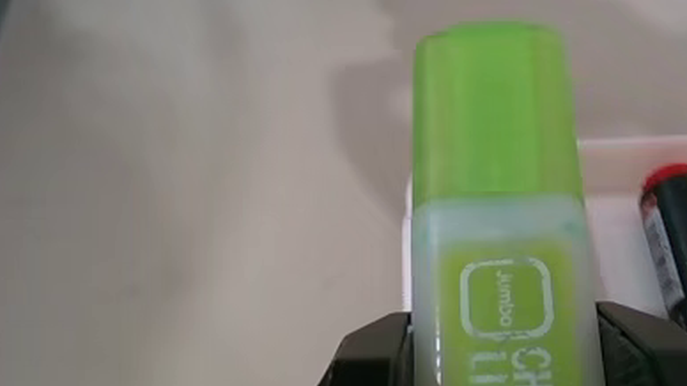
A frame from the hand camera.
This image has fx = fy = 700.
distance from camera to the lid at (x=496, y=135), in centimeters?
10.1 centimeters

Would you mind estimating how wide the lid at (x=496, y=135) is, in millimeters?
24 millimeters

